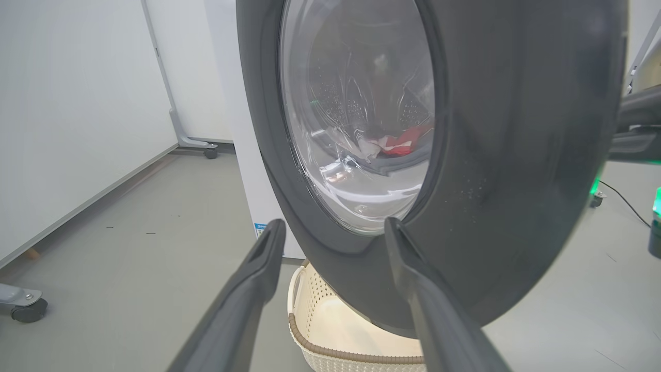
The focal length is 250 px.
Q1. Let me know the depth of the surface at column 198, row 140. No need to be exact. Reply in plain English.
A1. It's 49 inches away.

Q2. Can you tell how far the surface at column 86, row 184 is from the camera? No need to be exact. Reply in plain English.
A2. 32 inches.

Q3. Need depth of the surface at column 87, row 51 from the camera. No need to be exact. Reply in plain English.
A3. It's about 29 inches away.

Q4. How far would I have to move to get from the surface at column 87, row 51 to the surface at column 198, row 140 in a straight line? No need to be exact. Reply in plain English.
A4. 21 inches or so.

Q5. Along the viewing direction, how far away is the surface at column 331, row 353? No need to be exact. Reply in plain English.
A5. I'd estimate 14 inches.

